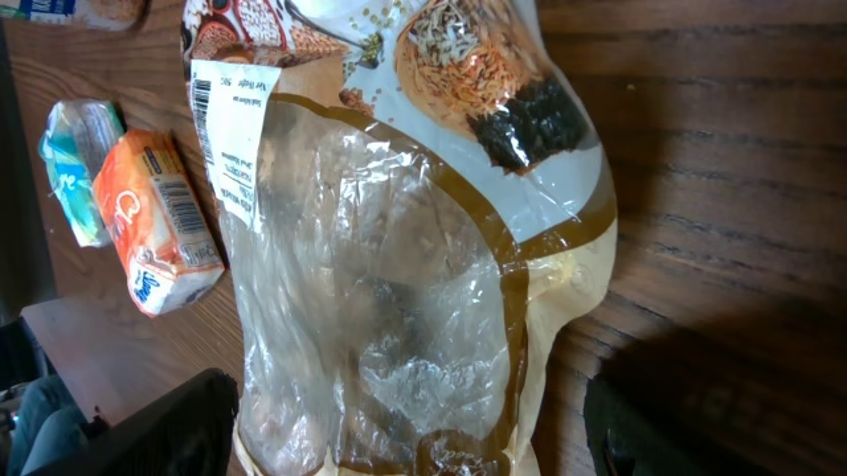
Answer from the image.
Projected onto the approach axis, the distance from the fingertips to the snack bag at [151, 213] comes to 9.7 cm.
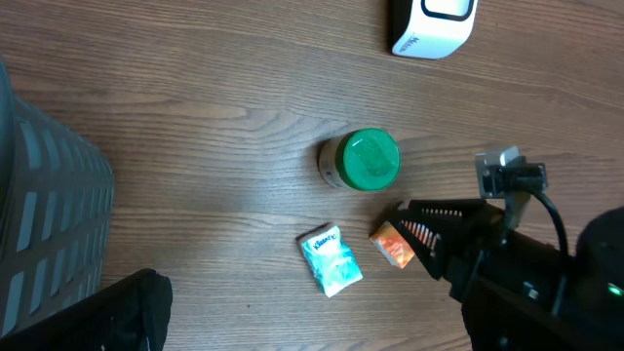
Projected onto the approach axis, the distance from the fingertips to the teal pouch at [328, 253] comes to 22.0 cm.
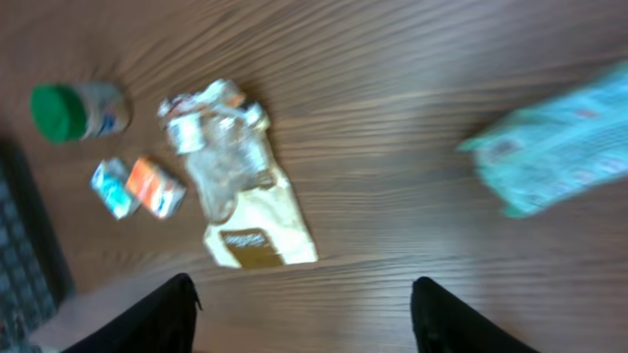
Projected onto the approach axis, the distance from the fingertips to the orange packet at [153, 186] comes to 29.5 cm.
